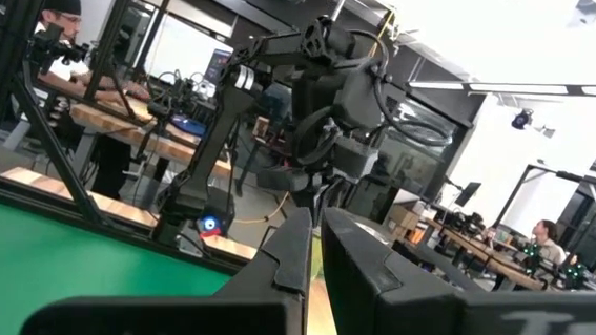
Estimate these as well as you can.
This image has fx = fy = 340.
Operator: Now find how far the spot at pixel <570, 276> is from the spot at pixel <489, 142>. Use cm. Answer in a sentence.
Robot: The real-world distance between the spot at pixel <489, 142> and the spot at pixel <570, 276> is approximately 271 centimeters.
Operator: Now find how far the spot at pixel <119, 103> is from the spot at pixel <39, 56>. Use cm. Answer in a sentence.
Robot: The real-world distance between the spot at pixel <39, 56> and the spot at pixel <119, 103> is approximately 41 centimeters.
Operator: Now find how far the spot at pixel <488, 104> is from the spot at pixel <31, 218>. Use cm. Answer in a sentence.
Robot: The real-world distance between the spot at pixel <31, 218> and the spot at pixel <488, 104> is approximately 600 centimeters.
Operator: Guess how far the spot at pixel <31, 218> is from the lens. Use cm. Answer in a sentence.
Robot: Measured from the camera, the spot at pixel <31, 218> is 61 centimeters away.
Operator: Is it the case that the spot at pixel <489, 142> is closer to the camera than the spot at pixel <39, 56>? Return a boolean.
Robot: false
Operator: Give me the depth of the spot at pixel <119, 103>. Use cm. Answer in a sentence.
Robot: In camera coordinates, the spot at pixel <119, 103> has a depth of 185 centimeters.
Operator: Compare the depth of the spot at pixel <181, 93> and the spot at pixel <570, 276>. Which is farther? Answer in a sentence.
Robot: As for the spot at pixel <181, 93> and the spot at pixel <570, 276>, the farther away is the spot at pixel <570, 276>.
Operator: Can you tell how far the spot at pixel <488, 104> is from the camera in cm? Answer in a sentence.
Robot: From the lens, the spot at pixel <488, 104> is about 538 centimeters away.
